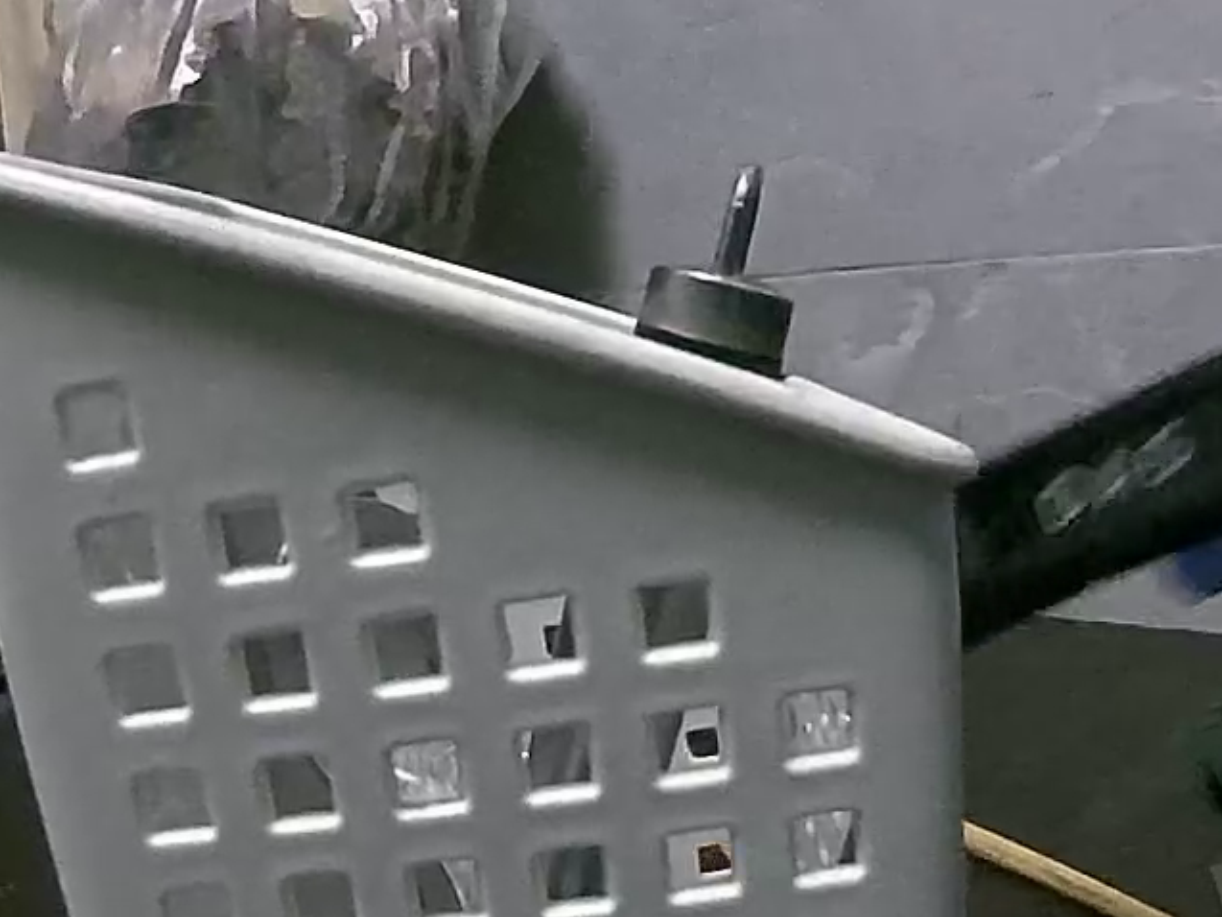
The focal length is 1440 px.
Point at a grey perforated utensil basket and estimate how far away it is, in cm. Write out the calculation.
Position in the image: (484, 676)
Opposite edges: (29, 758), (955, 729)
Apparent size = √((955 − 29)² + (758 − 729)²) = 926 px
Real size ≈ 6.8 cm
Distance = focal length × real size ÷ apparent size = 1440 × 6.8 ÷ 926 = 10.6 cm
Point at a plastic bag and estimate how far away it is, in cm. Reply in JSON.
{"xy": [292, 27], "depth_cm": 51.3}
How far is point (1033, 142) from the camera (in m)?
0.50
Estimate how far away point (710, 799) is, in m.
0.10
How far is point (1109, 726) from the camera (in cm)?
41.9
